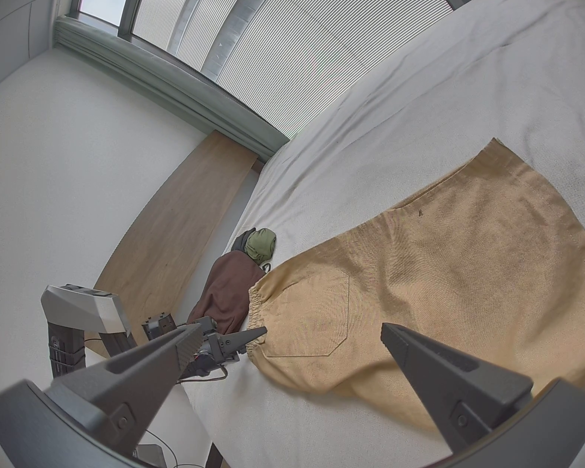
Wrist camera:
Q: At what distance from the camera does point <271, 369> appear? Round it. Write numbers in words.
A: Twenty-four centimetres.
Q: Depth of point <208, 259> from the viewer? Round it. Write numbers in words.
A: Ninety-five centimetres.
Q: How do point <342, 340> and point <297, 236> compare, which is closer to the camera?
A: Point <342, 340>.
Q: between point <325, 118> and point <399, 195> which is further from camera
A: Point <325, 118>.
Q: Tell me the distance from the viewpoint to point <458, 213>. Round it. Write numbers in words.
A: Seventeen centimetres.
Q: Judging from the image, how far is point <325, 118> from point <297, 236>? Round it. Write numbers in words.
A: Seventy centimetres.
